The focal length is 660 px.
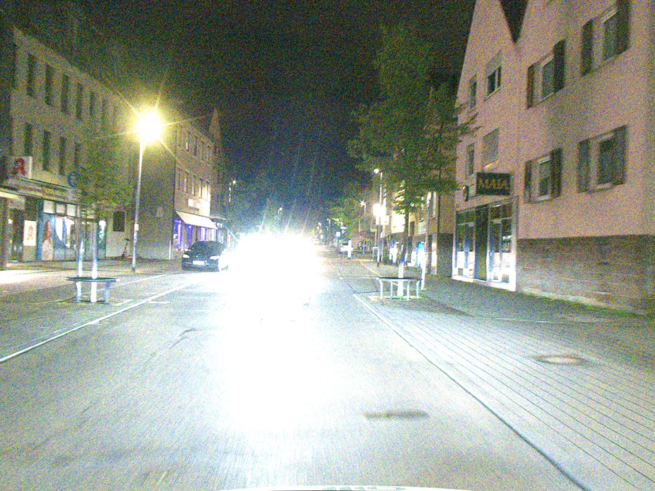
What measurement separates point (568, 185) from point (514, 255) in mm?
4606

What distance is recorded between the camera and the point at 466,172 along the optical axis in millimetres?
28716

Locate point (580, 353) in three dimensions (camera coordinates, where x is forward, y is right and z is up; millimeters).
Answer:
(9435, 3589, -1457)

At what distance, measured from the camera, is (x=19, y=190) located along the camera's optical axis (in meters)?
28.6

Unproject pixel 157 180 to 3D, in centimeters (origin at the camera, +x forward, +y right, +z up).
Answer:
(4363, -1125, 410)

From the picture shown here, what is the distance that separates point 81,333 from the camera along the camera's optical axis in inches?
434

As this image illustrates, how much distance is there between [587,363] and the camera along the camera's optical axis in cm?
867

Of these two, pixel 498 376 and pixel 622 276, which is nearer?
pixel 498 376

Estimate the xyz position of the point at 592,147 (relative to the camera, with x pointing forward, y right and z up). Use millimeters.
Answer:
(16579, 6610, 2334)

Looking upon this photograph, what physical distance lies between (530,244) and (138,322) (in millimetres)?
12673

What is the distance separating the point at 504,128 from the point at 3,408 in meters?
20.5

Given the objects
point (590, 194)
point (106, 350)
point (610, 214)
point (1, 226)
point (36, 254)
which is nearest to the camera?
point (106, 350)

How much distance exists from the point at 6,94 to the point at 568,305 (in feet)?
68.4

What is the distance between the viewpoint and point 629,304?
47.6ft

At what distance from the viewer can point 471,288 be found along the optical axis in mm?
23947

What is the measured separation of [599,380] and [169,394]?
4.80m

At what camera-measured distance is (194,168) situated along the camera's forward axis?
48775mm

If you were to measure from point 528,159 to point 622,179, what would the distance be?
20.2ft

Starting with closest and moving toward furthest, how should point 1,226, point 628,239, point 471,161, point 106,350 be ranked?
point 106,350 → point 628,239 → point 1,226 → point 471,161

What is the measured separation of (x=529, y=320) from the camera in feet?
44.2

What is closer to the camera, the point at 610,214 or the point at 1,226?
the point at 610,214

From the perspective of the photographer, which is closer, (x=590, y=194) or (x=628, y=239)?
(x=628, y=239)

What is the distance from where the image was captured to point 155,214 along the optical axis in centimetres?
4318
